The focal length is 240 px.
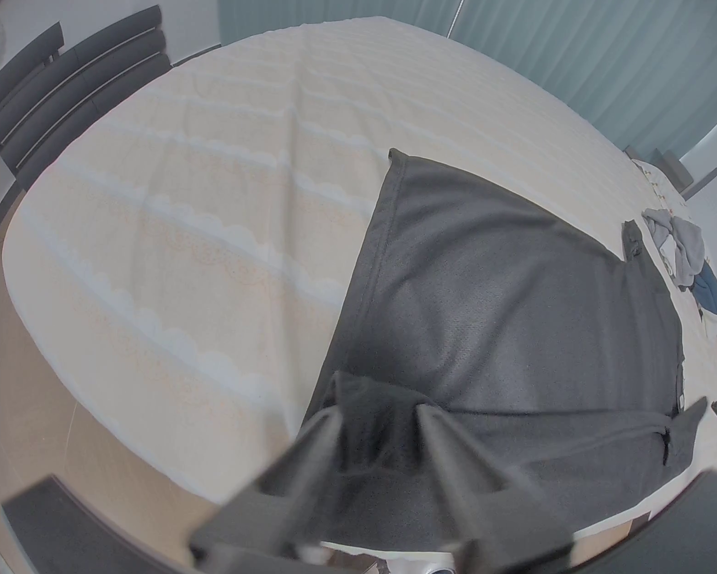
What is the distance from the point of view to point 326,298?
14.7 cm

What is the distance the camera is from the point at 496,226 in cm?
18.8

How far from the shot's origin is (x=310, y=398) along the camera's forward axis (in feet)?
0.397

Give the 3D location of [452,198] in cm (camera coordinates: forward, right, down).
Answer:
(19.3, 8.2, -7.8)

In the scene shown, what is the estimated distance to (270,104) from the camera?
228 mm

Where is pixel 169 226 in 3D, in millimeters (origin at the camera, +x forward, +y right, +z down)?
(147, -139, -44)

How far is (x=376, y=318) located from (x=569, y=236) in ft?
0.817

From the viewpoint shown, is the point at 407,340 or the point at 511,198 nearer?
the point at 407,340

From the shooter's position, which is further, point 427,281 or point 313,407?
point 427,281

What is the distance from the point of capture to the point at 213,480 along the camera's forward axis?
9.7cm

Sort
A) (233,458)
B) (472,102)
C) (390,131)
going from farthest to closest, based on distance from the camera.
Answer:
(472,102) → (390,131) → (233,458)

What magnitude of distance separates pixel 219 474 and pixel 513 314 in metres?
0.217

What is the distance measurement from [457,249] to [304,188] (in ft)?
0.422

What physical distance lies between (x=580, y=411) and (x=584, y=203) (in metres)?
0.328

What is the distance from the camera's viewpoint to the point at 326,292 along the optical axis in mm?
148

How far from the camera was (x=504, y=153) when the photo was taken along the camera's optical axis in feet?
0.866

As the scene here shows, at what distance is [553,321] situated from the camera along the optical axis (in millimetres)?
158

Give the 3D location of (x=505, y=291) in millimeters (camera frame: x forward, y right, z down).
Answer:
(163, 113, 3)

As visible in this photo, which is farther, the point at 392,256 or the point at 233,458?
the point at 392,256

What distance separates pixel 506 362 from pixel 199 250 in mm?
221

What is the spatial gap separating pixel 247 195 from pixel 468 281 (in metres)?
0.177

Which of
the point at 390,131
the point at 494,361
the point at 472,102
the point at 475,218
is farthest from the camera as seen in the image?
the point at 472,102

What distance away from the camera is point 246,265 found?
145mm
